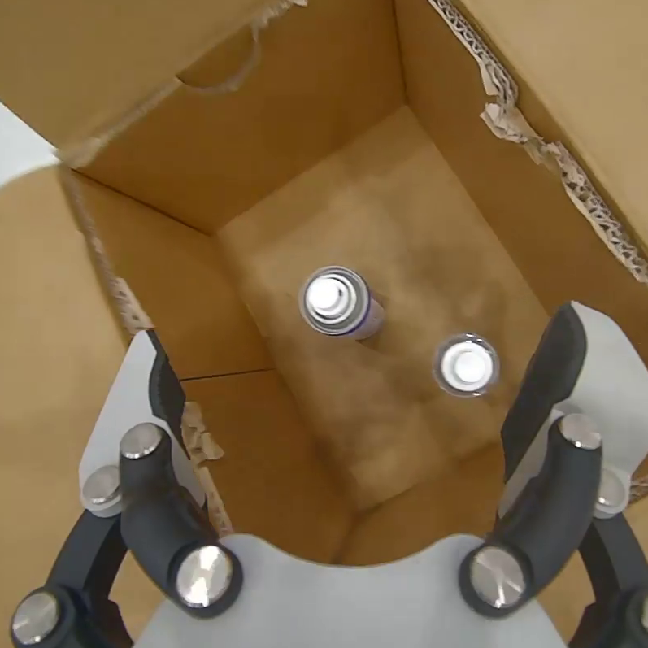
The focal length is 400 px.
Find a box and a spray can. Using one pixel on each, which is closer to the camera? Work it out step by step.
Box: pixel (574, 80), depth ~ 18.1 cm
Spray can: pixel (336, 301), depth ~ 24.0 cm
Compare the depths: 18.1 < 24.0
Answer: box
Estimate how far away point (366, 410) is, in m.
0.33
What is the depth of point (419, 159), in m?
0.35
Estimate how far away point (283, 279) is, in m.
0.36
